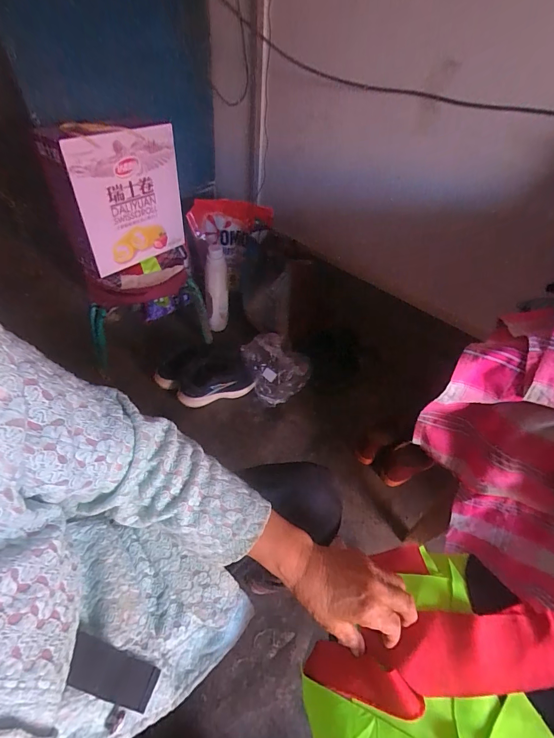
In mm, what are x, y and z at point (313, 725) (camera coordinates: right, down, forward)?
(37, 357, 361)

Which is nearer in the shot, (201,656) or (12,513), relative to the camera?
(12,513)

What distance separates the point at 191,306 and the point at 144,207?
0.360 m

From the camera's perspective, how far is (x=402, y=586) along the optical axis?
1.252ft

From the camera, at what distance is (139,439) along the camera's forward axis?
33.7 cm

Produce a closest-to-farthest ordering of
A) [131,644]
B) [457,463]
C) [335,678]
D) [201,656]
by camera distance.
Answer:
[131,644]
[335,678]
[201,656]
[457,463]

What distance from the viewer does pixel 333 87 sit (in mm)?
764

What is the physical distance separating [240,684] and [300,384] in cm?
68.9

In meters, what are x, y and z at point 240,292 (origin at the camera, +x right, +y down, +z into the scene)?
(-0.122, -0.259, 1.224)

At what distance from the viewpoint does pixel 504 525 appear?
61.2 cm

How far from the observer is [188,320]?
1249mm

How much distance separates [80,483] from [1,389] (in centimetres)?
10.8

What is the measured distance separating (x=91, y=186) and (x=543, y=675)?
109.8 centimetres

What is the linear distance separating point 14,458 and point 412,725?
0.427m

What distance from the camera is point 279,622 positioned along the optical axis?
75.8 cm

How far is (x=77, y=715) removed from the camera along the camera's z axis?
11.19 inches

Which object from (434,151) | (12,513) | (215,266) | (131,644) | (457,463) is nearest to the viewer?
(12,513)

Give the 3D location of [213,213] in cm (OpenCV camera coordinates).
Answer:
(-19.1, -46.5, 107.9)

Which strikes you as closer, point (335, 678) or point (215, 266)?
point (335, 678)

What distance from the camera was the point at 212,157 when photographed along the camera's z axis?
113.3 centimetres

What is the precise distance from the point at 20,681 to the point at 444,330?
44.65 inches

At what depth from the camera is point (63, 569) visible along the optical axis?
27.6 centimetres

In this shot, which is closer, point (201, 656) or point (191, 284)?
point (201, 656)
